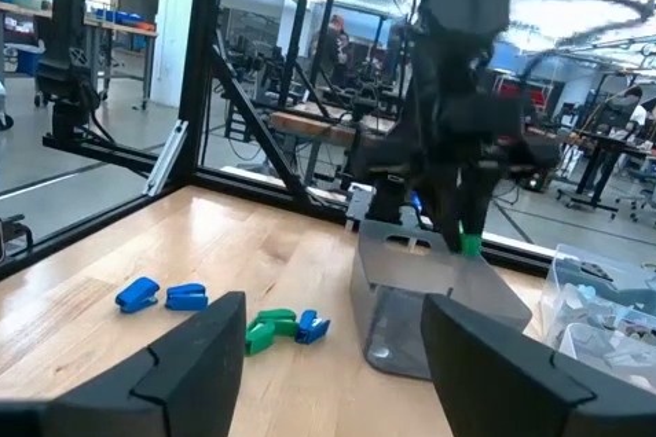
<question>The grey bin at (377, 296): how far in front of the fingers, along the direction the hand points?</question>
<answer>The grey bin at (377, 296) is 0.243 m ahead.</answer>
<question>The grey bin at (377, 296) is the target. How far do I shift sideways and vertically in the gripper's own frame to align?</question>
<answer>Move 0.054 m to the right and 0.122 m down.</answer>
